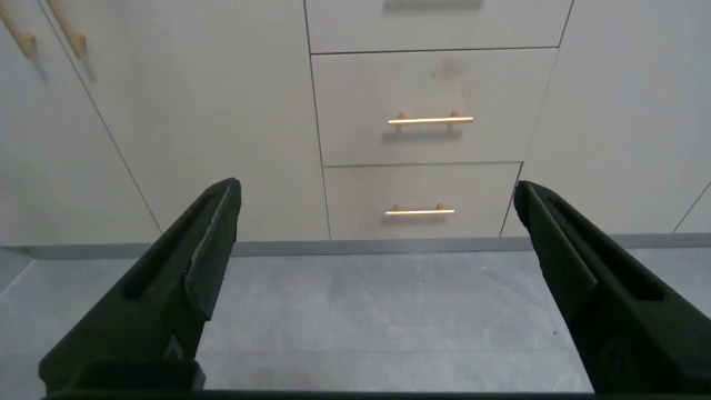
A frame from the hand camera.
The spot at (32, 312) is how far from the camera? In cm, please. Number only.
81.3

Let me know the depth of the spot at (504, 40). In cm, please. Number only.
59.0

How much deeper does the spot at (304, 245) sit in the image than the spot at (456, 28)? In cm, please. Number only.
35.1

